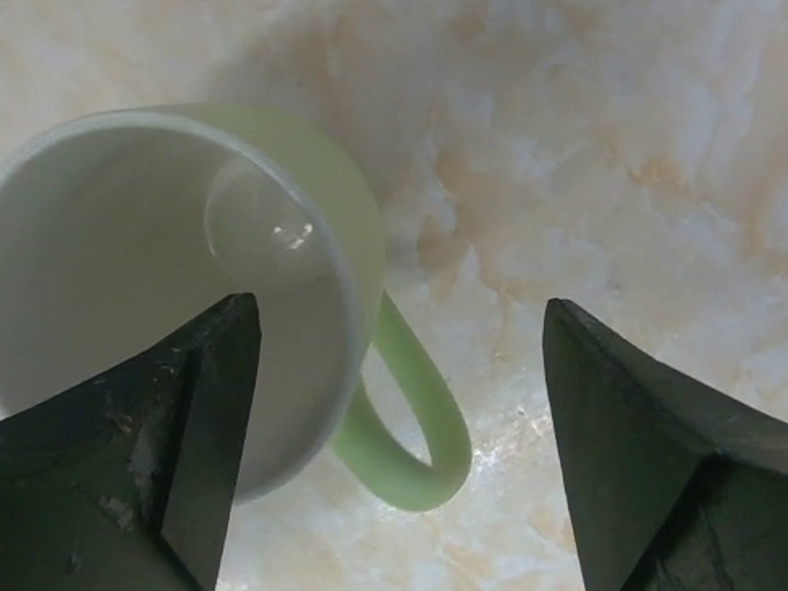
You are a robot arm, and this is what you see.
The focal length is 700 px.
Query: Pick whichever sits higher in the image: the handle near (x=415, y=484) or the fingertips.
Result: In the image, the fingertips appear higher than the handle near (x=415, y=484).
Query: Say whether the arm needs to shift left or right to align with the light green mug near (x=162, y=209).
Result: Left, judging by the image.
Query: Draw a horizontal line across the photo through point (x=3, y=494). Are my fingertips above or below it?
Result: In the photo, the fingertips are above point (x=3, y=494).
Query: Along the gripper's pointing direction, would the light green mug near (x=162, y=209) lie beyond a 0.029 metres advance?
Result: Yes
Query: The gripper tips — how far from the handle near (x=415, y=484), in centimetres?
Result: Roughly 4.2 centimetres.
